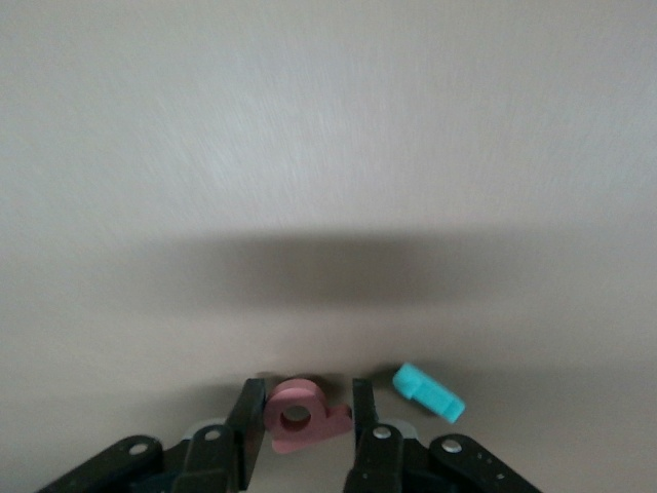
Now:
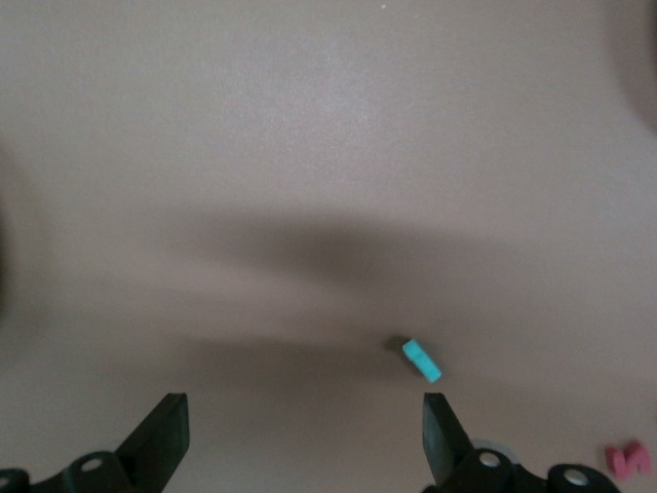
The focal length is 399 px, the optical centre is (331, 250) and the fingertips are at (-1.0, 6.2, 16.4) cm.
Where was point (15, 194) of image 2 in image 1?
out of view
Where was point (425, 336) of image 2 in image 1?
[434, 361]
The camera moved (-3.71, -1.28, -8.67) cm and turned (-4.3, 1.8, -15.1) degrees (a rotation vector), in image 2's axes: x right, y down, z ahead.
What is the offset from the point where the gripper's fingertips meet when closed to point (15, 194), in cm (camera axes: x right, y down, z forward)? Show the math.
In image 1: out of view, so can't triangulate
Depth ≈ 23.3 cm
Right of the camera ≈ -18.7 cm
Down from the camera ≈ -3.3 cm
Offset = (right, down, depth) - fingertips = (-18.7, -3.3, 23.3) - (-1.0, 6.2, 16.4) = (-17.7, -9.5, 6.9) cm
Between the fingers? no
